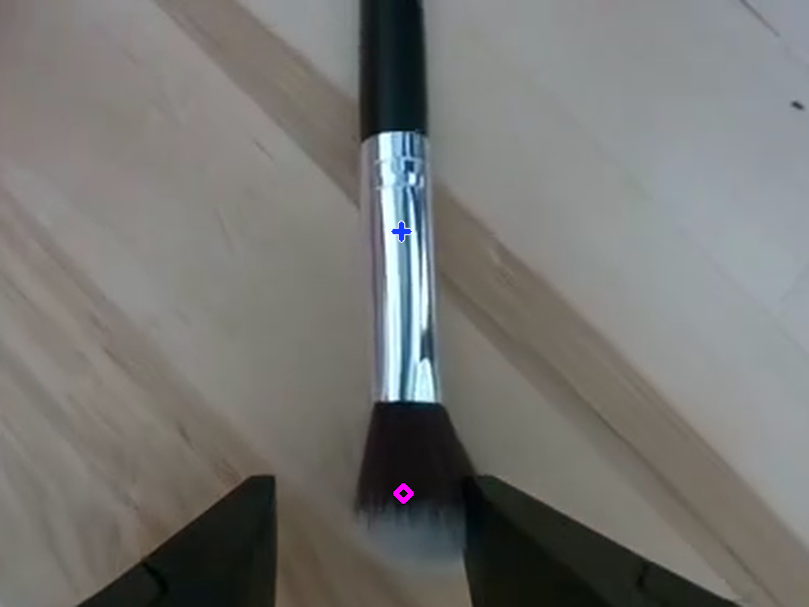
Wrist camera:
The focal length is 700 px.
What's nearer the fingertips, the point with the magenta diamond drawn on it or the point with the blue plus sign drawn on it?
the point with the magenta diamond drawn on it
